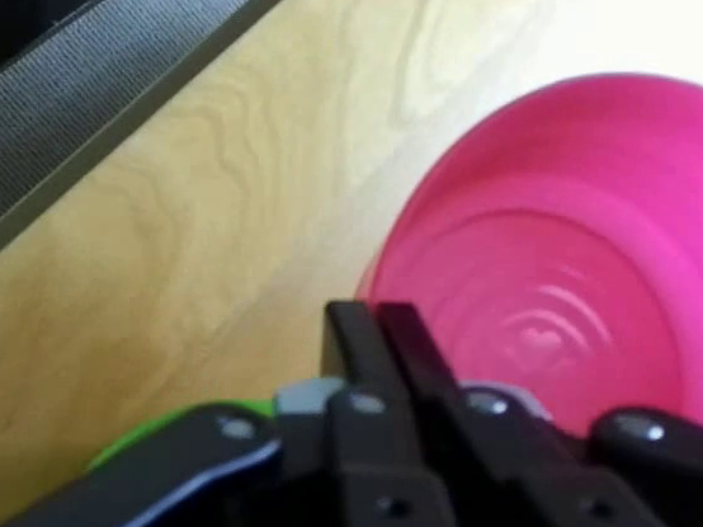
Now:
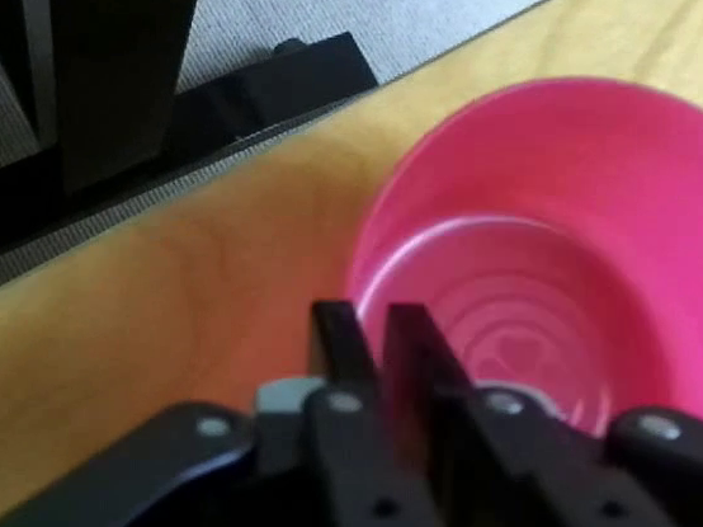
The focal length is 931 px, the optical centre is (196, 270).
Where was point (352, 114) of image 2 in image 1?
[227, 59]
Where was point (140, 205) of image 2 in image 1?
out of view
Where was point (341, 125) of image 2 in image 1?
[222, 68]
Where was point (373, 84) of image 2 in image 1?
out of view
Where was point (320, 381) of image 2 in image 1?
on the gripper
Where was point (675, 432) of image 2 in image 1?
on the gripper
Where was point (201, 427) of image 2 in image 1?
on the gripper
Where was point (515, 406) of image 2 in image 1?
on the gripper
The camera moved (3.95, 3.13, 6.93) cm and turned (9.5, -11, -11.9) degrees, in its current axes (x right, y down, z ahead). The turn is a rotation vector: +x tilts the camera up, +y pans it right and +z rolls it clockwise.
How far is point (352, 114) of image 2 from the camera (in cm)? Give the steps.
In image 1: (227, 59)
Lens distortion: small
With the camera's turn undone = (227, 59) rotated by (-9.5, 11, 11.9) degrees = (433, 242)
Parallax in y = 242 - 114 = 128 px
Pixels from centre = 242 - 270 = -28 px
Depth = (focal length · move down - pixels from centre · move ahead) / parallax = (931 · 3.13 - (-28) · 6.93) / 128 = (2914.03 - (-194.04)) / 128 = 3108.07 / 128 = 24.3 cm
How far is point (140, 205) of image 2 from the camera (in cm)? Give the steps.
In image 1: out of view, so can't triangulate
Depth ≈ 102.7 cm
